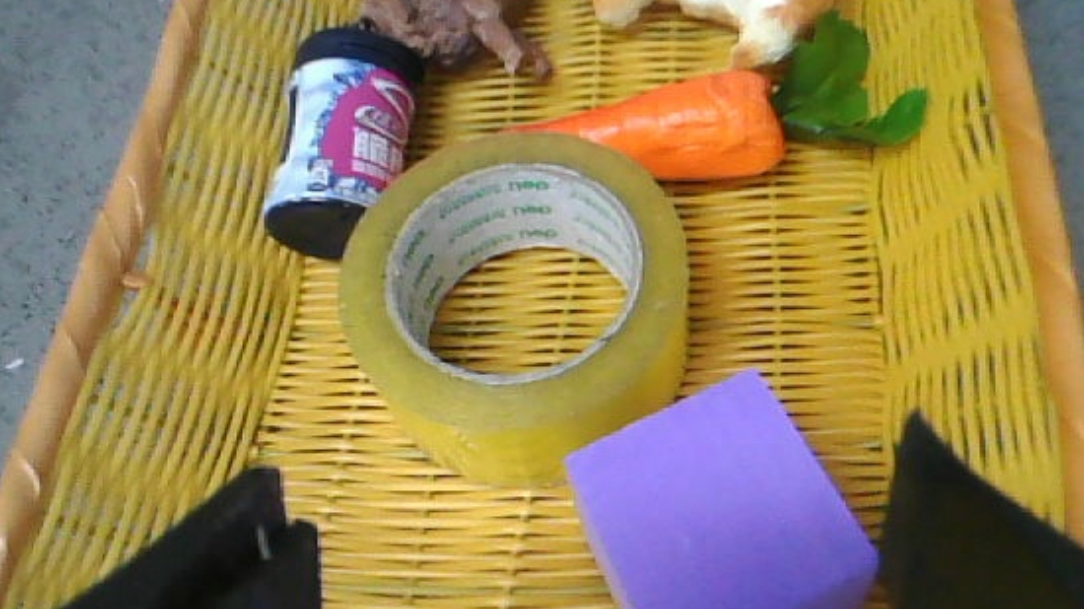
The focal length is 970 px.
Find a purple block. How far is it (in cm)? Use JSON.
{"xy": [730, 546], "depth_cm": 23.3}
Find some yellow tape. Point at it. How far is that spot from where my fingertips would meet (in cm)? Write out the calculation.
Where the fingertips would meet: at (597, 529), depth: about 11.7 cm
Yellow tape: at (485, 198), depth: about 33.1 cm
Forward = object depth - fingertip depth = 33.1 - 11.7 = 21.4 cm
Right of the fingertips: about -3.3 cm
Down from the fingertips: about -5.4 cm
Distance = sqrt(forward^2 + right^2 + down^2) = sqrt(21.4^2 + (-3.3)^2 + (-5.4)^2) = 22.3 cm
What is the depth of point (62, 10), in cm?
44.9
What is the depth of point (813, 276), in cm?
34.7
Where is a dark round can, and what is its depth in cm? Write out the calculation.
Location: (353, 83)
Opposite edges: (318, 254), (367, 29)
Span in the image = sqrt((367 - 318)^2 + (254 - 29)^2) = 230 px
Actual span: about 8.5 cm
Distance = focal length * actual span / span in the image = 970 * 8.5 / 230 = 35.8 cm
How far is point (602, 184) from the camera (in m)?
0.316
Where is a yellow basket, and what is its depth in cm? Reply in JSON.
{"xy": [891, 284], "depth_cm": 33.5}
